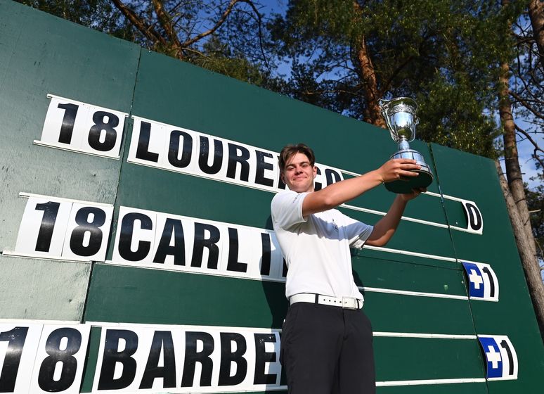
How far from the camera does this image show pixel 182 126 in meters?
2.96

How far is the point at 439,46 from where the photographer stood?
8836 millimetres

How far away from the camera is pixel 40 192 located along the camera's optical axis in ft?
7.76

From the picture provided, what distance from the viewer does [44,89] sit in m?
2.56

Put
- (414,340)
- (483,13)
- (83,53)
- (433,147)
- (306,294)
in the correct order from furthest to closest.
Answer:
(483,13), (433,147), (414,340), (83,53), (306,294)

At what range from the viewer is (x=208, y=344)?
248 centimetres

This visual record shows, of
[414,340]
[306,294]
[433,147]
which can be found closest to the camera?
[306,294]

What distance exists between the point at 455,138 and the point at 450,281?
4835 mm

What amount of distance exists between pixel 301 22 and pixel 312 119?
538 centimetres

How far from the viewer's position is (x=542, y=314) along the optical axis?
890 cm

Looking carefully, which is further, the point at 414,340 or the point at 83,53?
the point at 414,340

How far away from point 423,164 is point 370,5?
772 cm

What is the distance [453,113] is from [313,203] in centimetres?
739

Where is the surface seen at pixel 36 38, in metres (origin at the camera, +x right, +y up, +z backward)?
(-1.52, 1.03, -2.65)

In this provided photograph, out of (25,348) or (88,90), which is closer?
(25,348)

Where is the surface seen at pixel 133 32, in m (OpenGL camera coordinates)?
(-2.57, 3.05, -7.61)

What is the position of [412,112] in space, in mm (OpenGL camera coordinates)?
(893, 532, -2596)

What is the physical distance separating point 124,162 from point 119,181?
13 centimetres

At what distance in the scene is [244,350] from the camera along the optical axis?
2.58 metres

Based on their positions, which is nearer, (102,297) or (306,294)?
(306,294)

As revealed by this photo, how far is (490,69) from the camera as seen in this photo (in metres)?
8.04

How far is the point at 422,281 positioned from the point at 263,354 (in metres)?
1.73

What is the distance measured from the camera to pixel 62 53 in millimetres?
2701
